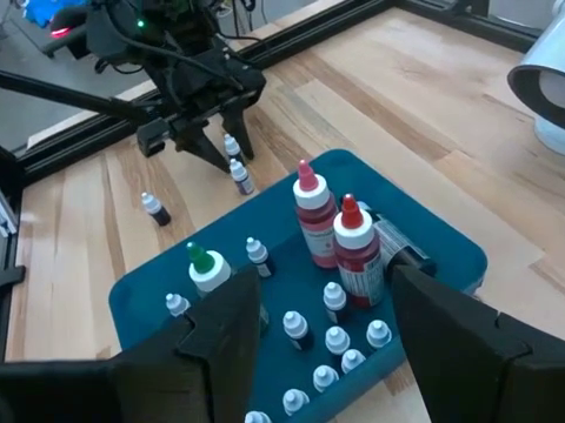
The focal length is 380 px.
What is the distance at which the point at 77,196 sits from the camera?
56.4cm

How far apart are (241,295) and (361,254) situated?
196mm

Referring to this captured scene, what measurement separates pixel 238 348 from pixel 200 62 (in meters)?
0.426

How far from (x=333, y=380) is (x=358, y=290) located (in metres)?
0.072

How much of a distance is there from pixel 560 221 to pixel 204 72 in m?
0.400

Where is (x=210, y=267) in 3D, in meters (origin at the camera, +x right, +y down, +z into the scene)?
(-0.051, 0.039, 0.270)

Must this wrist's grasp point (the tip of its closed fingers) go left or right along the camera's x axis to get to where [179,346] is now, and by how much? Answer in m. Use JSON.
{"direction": "left", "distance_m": 0.030}

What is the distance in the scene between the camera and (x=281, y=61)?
68.2 cm

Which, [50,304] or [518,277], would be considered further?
[50,304]

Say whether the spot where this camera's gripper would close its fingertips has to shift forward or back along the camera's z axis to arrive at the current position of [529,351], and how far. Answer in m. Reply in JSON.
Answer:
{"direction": "back", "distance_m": 0.050}

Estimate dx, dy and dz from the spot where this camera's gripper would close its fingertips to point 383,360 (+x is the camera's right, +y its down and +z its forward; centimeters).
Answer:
(5.1, 7.5, 13.1)

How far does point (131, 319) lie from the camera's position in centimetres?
31.8

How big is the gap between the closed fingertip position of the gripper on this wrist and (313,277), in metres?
0.255

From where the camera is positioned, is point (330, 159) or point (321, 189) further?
point (330, 159)

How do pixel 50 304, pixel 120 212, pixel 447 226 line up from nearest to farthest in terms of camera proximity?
1. pixel 447 226
2. pixel 50 304
3. pixel 120 212

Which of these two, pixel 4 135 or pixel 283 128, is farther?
pixel 4 135

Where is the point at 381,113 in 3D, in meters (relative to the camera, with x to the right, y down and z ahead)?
(0.132, -0.130, 0.504)

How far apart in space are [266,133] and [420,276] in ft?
1.539

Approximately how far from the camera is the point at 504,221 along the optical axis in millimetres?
346

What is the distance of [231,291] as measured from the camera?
0.285ft

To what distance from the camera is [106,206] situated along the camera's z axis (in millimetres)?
528

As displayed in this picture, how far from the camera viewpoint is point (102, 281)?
1.420ft

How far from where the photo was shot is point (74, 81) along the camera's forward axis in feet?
9.298

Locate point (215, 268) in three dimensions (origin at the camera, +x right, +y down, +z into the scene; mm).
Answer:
(-47, 40, 271)

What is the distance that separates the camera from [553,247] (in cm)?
31.7

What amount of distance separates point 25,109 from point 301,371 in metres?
3.517

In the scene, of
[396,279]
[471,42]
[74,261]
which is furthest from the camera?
[471,42]
